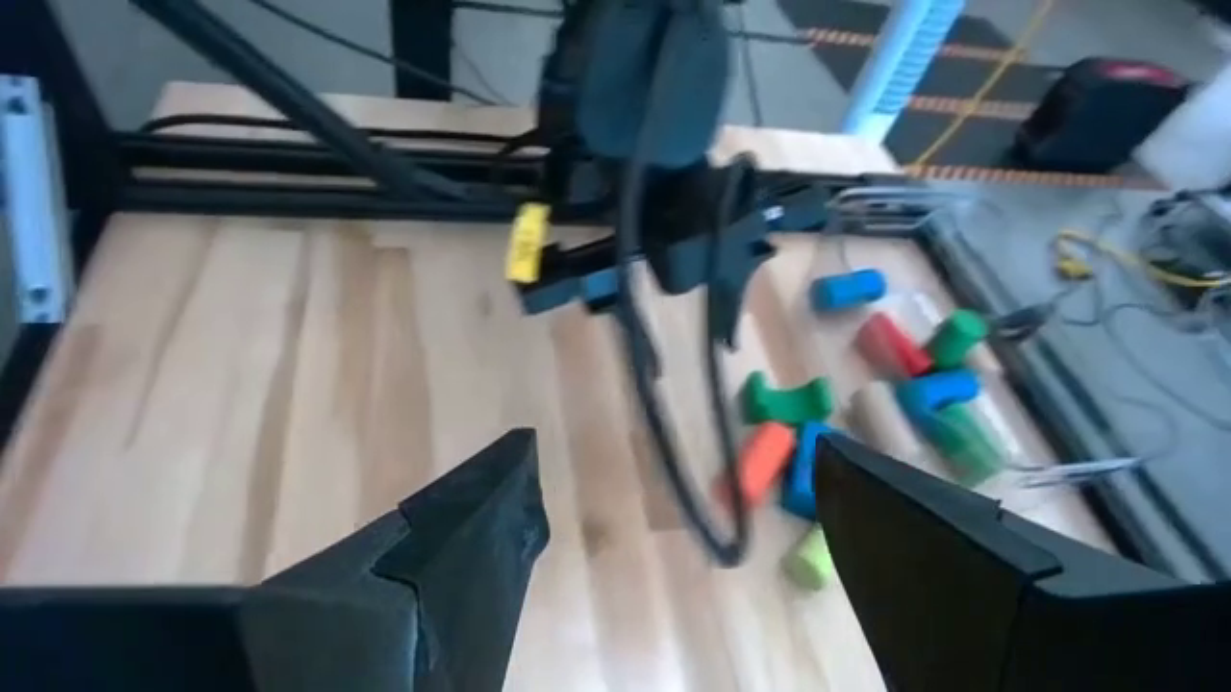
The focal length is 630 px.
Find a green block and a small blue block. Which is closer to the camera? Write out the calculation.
Green block: pixel (801, 404), depth ~ 46.9 cm
Small blue block: pixel (797, 489), depth ~ 41.5 cm
Depths: 41.5 < 46.9
Closer to the camera: small blue block
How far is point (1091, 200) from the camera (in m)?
2.66
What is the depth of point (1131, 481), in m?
0.50
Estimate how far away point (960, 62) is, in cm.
323.0
